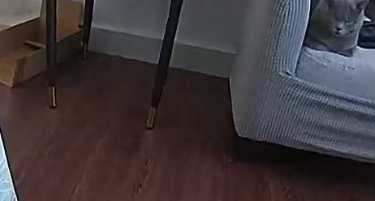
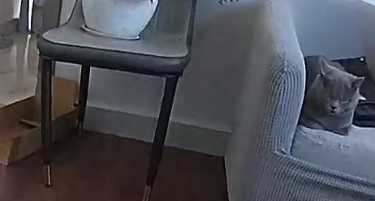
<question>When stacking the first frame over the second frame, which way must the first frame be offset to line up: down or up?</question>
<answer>down</answer>
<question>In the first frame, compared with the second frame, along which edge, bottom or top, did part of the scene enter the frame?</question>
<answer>bottom</answer>
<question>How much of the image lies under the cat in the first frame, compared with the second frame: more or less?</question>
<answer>more</answer>
